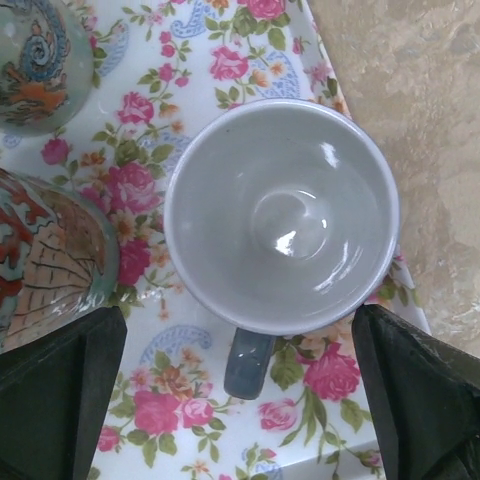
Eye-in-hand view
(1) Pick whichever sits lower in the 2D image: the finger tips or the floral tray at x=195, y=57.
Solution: the finger tips
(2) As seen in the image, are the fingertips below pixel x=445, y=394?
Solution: no
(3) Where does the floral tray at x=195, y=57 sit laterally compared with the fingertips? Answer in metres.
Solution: left by 0.026
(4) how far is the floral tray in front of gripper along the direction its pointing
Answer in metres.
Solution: 0.137
